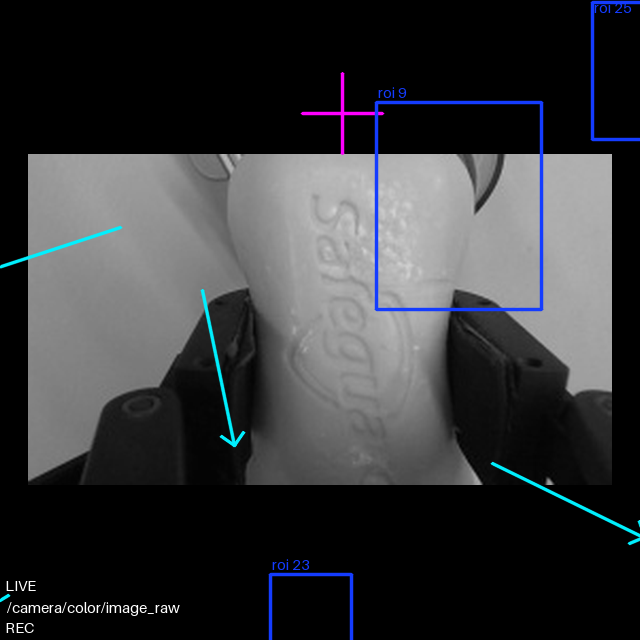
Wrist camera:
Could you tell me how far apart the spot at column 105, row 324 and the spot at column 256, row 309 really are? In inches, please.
4.9 inches
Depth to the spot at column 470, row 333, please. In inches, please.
3.3 inches
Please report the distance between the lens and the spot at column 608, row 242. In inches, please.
8.5 inches
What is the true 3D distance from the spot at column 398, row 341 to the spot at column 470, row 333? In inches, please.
0.6 inches
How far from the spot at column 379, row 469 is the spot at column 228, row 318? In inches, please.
1.5 inches
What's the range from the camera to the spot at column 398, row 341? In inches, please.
3.1 inches
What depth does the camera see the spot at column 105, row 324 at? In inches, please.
7.3 inches
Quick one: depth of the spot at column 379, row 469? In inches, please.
3.2 inches
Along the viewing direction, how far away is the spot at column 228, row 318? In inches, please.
3.4 inches
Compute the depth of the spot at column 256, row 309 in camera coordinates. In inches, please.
3.4 inches
